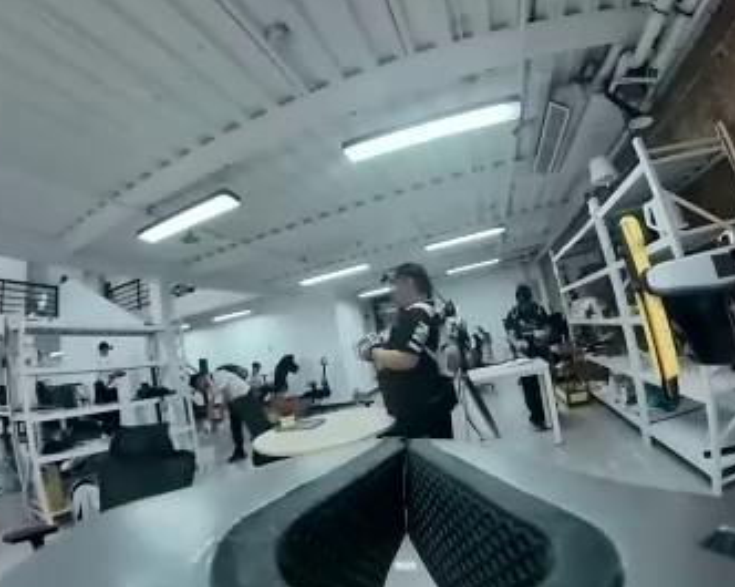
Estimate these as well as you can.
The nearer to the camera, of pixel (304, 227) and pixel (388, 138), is pixel (388, 138).
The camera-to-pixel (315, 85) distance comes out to 2.00 m.
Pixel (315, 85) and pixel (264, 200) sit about 1.68 m from each other.
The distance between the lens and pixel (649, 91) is 1.68 m.
